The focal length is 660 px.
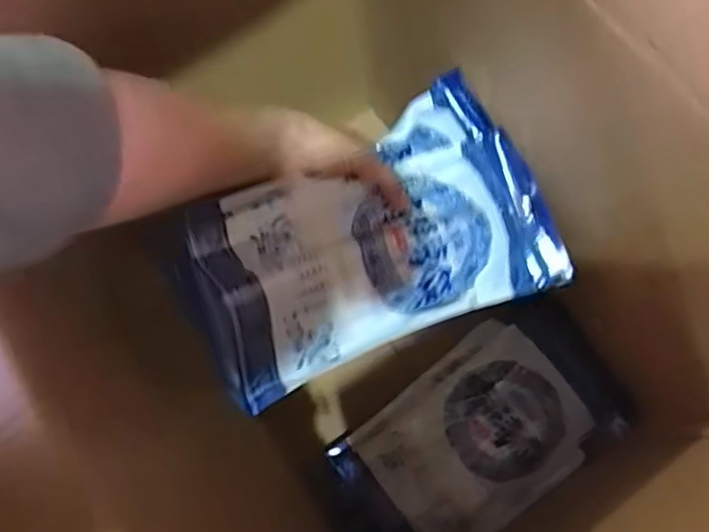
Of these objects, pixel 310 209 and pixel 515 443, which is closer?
pixel 310 209

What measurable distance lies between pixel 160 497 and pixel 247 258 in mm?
229

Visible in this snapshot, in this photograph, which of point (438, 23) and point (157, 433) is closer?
point (157, 433)

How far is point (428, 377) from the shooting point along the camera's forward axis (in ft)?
2.528

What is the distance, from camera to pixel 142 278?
531 millimetres

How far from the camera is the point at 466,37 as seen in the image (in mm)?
698

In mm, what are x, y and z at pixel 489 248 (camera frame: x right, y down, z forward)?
(115, -15, 558)

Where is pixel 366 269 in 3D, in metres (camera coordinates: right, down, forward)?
(0.009, 0.002, 0.498)

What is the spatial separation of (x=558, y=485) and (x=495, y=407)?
115mm

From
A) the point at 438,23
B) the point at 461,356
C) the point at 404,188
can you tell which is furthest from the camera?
the point at 461,356

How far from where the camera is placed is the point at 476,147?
23.15 inches

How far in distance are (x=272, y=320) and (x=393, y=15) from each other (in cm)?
39.5

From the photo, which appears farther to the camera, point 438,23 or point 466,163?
point 438,23

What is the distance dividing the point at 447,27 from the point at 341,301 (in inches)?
14.42

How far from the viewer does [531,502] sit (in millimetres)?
739

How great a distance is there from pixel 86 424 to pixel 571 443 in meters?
0.510

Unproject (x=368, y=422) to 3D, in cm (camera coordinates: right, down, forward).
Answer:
(1.7, 18.0, 76.7)

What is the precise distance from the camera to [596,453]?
734 millimetres

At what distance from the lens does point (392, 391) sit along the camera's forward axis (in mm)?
792

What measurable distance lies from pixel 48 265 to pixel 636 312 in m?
0.576

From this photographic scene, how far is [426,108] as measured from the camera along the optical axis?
0.578 m

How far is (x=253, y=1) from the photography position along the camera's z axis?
0.615m

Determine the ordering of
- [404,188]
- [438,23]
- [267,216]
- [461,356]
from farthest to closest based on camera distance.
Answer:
1. [461,356]
2. [438,23]
3. [404,188]
4. [267,216]
